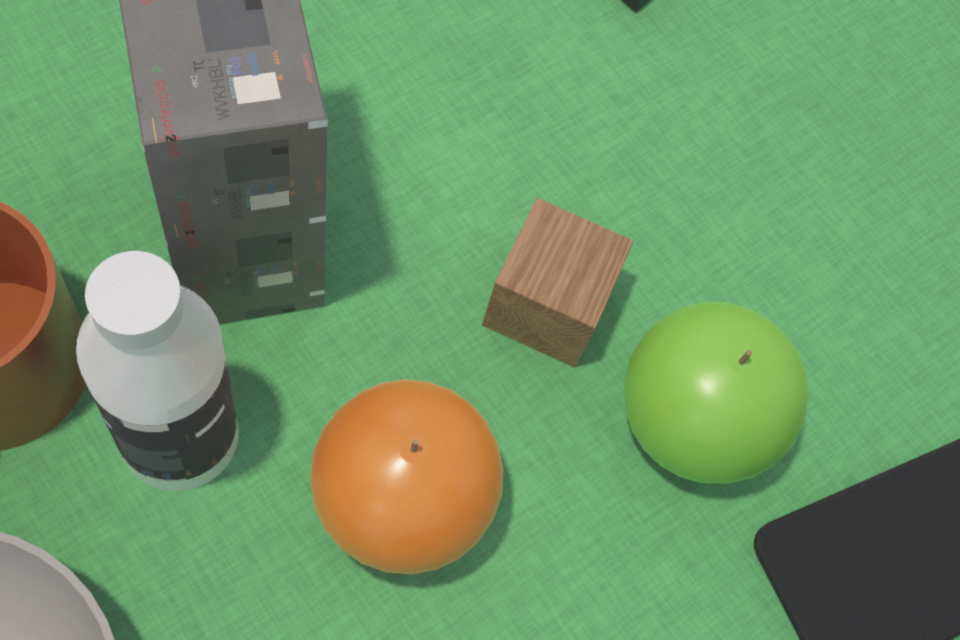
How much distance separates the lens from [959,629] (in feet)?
1.751

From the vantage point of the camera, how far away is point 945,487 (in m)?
0.560

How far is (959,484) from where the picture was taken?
0.561 meters

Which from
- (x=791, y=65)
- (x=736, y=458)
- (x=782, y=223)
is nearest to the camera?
(x=736, y=458)

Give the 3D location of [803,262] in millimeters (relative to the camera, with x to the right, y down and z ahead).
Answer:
(161, -29, 607)

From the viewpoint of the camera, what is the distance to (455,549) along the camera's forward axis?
1.577 ft

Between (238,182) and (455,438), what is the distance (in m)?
0.128

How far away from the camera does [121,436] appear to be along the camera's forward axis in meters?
0.466

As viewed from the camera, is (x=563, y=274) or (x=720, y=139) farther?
(x=720, y=139)

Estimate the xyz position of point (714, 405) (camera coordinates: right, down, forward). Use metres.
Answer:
(0.095, 0.035, 0.496)

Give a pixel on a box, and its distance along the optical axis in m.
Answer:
[234,148], 0.424 m

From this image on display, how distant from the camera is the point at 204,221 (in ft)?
1.528

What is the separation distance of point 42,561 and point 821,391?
353 mm

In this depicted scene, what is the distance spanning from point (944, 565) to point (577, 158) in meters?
0.257

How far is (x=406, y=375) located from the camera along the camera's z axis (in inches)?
21.96

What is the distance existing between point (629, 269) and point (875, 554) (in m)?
0.172

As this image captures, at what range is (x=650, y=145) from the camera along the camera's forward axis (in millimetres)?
624

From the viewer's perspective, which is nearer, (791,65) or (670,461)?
(670,461)
